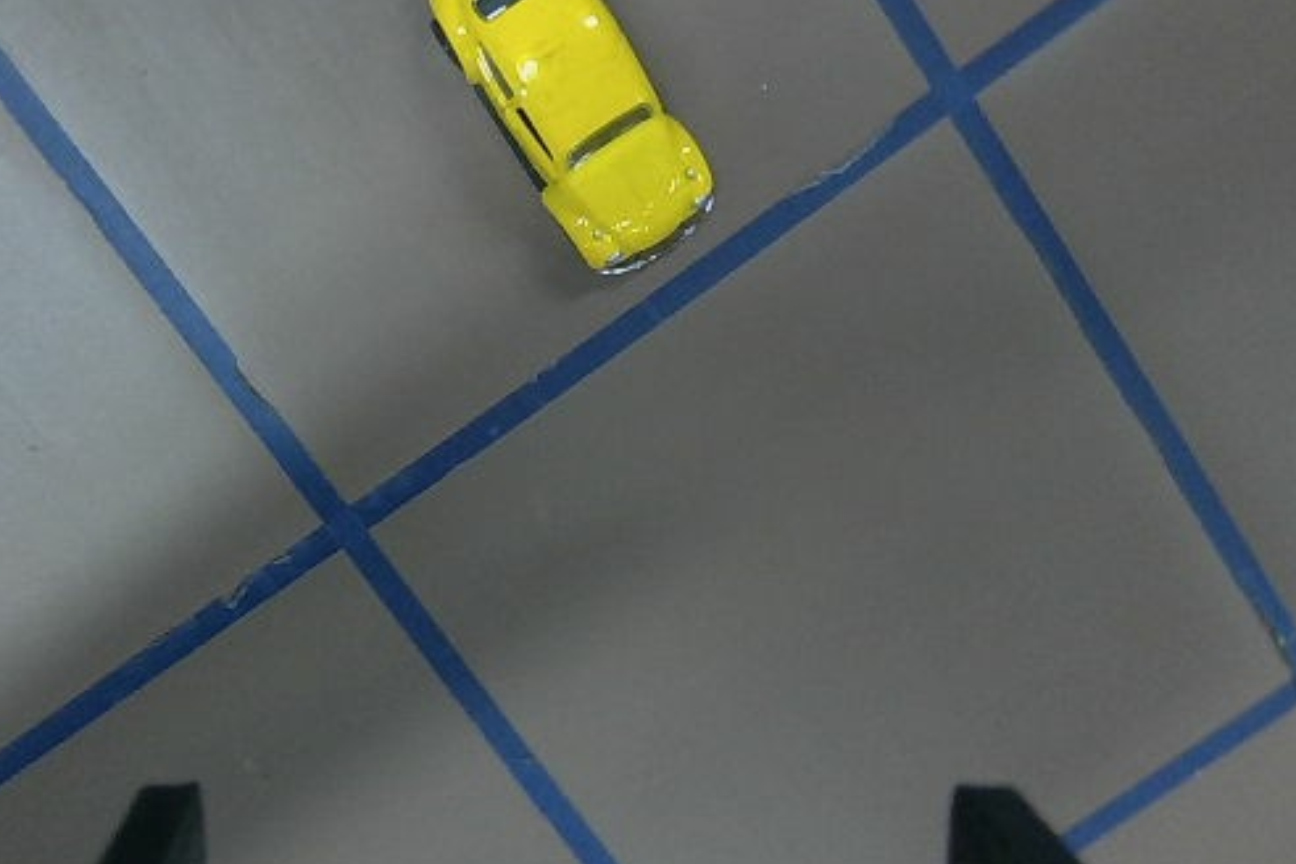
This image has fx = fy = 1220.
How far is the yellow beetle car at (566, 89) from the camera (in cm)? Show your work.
True size ~ 4.4 cm
Edges: (502, 131), (630, 48)
Size in the image = sqrt((630 - 502)**2 + (131 - 48)**2) = 153 px
Distance from the camera = focal length * true size / size in the image = 1220 * 4.4 / 153 = 35.1 cm
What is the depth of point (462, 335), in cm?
39.5
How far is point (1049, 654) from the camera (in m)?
0.422
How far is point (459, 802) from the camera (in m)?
0.419
